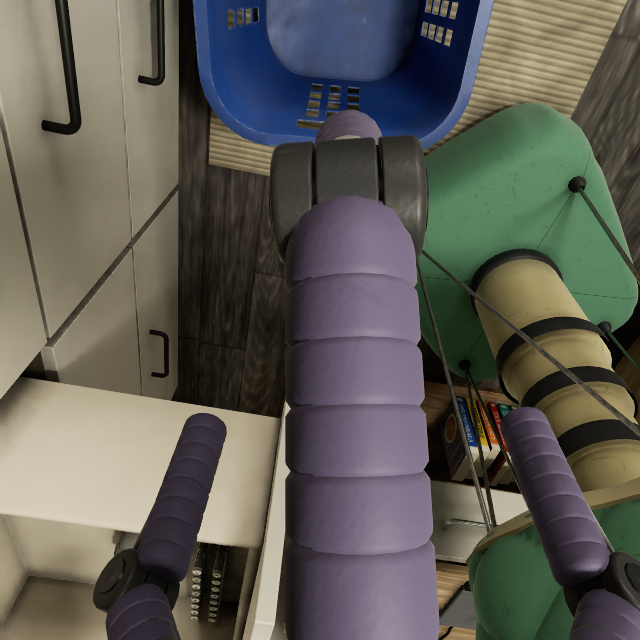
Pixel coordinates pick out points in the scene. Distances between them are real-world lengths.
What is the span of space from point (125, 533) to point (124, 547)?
0.064 feet

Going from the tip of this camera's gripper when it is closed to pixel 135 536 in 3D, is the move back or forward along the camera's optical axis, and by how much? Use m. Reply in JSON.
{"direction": "forward", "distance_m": 0.545}

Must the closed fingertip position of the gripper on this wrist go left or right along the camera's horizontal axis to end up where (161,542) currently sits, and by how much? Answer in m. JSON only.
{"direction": "left", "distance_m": 0.050}

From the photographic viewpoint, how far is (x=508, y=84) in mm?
889

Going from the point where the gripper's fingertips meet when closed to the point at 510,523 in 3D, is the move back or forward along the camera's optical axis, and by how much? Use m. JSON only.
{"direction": "forward", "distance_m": 0.331}

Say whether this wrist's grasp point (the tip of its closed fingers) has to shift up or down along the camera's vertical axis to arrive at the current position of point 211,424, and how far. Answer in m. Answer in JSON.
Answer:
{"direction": "down", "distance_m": 0.024}

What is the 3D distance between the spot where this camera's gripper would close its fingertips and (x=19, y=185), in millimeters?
441

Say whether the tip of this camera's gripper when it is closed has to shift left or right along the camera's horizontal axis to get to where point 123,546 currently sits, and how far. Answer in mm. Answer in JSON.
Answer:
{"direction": "left", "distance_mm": 295}

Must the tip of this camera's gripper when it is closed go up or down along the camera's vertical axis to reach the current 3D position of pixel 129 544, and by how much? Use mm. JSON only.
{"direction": "down", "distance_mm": 316}

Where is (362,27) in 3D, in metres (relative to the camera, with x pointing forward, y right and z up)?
(0.841, 0.077, 0.531)

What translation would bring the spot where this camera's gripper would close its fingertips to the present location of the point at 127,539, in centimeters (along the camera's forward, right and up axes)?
(54.2, -29.1, -31.0)

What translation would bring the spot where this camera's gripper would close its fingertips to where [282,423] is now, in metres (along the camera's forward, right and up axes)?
(0.394, -0.053, -0.109)

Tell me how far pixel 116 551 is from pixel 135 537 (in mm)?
49

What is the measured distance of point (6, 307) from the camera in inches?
17.59

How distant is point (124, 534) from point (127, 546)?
0.020 meters

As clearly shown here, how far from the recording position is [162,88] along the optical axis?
765 mm

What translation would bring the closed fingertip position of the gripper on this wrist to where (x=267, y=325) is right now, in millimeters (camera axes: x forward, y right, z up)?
(1137, -154, -6)

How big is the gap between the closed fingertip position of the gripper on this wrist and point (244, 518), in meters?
0.385

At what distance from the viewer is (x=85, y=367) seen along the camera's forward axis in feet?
2.151

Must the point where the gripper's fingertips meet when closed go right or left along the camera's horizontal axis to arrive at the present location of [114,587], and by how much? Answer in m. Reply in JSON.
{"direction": "left", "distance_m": 0.059}
